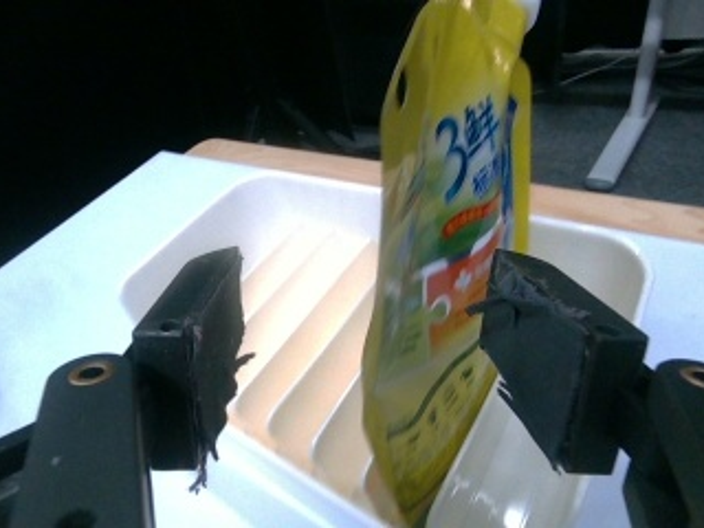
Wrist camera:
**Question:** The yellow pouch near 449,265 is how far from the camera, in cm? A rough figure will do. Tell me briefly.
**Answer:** The yellow pouch near 449,265 sits 15cm from the camera.

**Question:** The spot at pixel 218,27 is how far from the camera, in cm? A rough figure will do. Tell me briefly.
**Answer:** The spot at pixel 218,27 sits 135cm from the camera.

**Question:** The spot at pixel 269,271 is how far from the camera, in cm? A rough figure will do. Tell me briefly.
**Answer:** The spot at pixel 269,271 sits 32cm from the camera.

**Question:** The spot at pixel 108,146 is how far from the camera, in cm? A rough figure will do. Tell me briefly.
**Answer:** The spot at pixel 108,146 sits 113cm from the camera.

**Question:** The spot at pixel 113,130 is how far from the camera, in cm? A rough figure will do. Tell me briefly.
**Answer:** The spot at pixel 113,130 sits 114cm from the camera.

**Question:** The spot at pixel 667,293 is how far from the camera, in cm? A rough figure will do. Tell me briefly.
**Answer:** The spot at pixel 667,293 sits 30cm from the camera.

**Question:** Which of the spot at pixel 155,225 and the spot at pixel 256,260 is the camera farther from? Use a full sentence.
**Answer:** In terms of distance to the camera, between the spot at pixel 155,225 and the spot at pixel 256,260 the larger belongs to the spot at pixel 155,225.

